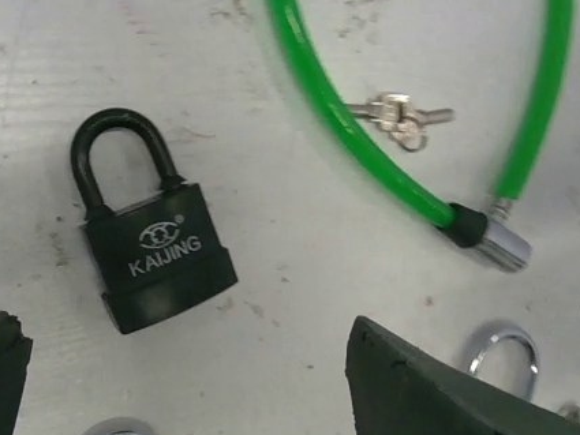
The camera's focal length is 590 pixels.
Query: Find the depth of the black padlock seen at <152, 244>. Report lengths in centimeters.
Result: 23.5 cm.
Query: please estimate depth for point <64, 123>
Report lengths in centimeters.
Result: Its depth is about 23.9 cm.
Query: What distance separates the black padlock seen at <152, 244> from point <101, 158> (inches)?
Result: Looks like 1.8 in.
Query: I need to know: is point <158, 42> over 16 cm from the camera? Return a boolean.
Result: true
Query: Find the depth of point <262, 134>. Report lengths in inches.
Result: Looks like 11.2 in.
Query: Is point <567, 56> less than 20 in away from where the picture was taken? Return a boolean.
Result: true
